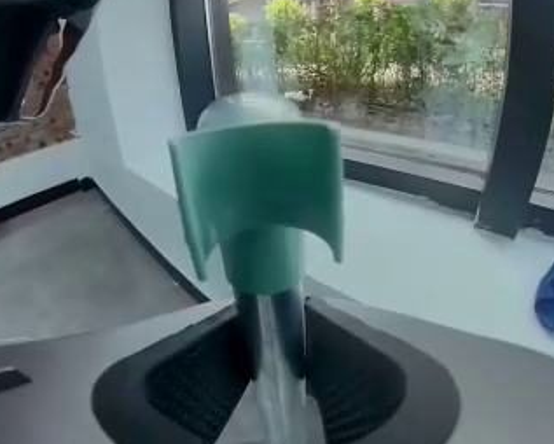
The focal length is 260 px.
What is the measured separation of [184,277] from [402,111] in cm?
78.2

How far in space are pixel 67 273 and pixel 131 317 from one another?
0.44 metres

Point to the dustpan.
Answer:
(261, 189)

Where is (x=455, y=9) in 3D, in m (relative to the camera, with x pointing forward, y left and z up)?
(0.332, -0.339, 0.378)

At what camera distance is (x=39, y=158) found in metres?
1.38

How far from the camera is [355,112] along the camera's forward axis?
60.0cm

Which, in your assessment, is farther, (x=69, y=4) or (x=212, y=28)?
(x=212, y=28)

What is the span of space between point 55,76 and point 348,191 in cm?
54.8

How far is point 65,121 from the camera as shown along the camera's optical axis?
4.665 feet

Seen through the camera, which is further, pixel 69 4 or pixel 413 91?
pixel 413 91

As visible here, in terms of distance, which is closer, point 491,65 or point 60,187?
point 491,65

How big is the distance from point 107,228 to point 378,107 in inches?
52.20

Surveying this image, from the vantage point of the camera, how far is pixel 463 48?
0.36 m

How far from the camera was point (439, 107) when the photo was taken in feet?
1.51

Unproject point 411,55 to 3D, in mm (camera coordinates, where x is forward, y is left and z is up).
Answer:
(438, -283, 334)

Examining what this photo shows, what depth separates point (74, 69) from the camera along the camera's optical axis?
993 mm

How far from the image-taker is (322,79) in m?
0.61

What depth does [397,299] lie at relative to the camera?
1.122 ft
